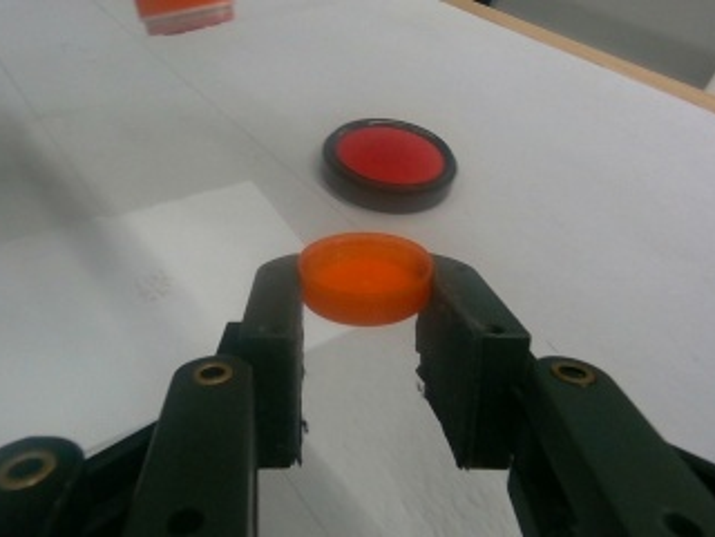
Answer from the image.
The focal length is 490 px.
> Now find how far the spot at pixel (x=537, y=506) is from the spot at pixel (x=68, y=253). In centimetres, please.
about 19.3 cm
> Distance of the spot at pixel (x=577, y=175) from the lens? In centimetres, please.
about 28.0 cm
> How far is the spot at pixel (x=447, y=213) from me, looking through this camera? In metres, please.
about 0.241 m
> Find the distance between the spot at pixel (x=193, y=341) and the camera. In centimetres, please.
about 16.9 cm
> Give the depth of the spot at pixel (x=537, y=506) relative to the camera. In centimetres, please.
about 6.7 cm
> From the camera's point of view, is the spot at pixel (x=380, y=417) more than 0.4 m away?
no
